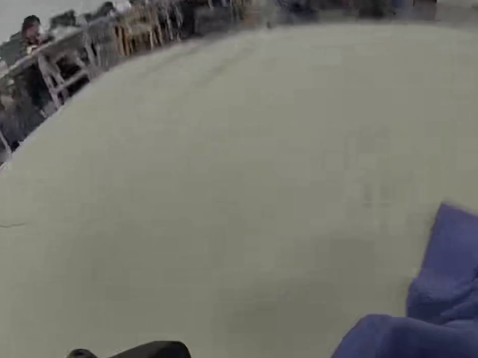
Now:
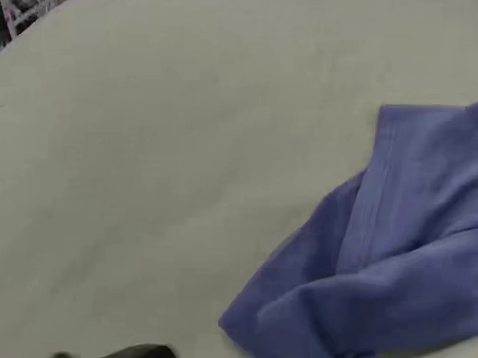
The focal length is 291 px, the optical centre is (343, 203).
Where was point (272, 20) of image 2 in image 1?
[303, 133]
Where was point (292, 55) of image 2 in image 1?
[324, 206]
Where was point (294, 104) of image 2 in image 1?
[324, 314]
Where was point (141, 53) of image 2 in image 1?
[151, 187]
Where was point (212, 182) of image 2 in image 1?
out of view
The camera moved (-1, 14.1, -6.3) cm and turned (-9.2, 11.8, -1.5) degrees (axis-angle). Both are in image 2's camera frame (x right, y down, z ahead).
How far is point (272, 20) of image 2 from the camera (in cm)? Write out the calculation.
In image 1: (303, 133)
Lens distortion: too large to triangulate
Estimated depth: about 40.3 cm
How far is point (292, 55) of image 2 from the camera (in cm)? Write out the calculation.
In image 1: (324, 206)
Lens distortion: too large to triangulate
Estimated depth: about 32.9 cm
